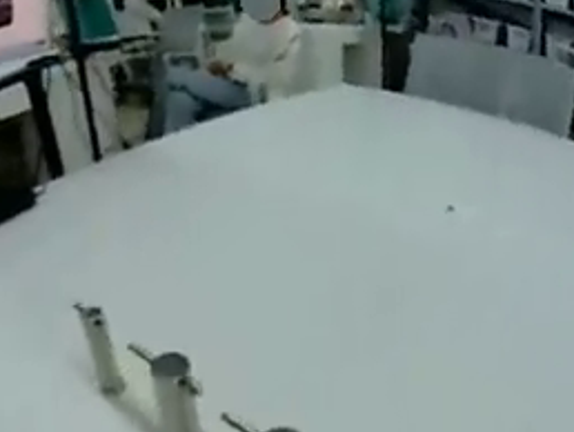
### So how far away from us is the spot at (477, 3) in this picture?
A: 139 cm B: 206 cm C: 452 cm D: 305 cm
C

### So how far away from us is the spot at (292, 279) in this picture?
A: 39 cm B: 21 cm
A

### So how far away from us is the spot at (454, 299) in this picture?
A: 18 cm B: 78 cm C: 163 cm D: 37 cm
D

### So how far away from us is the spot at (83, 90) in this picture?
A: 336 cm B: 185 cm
B

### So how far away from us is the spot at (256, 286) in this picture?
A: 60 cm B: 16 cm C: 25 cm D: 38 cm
D

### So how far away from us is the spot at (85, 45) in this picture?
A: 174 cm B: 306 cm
A

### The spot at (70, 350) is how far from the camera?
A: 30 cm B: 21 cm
A

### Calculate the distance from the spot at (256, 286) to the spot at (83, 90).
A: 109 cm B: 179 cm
B

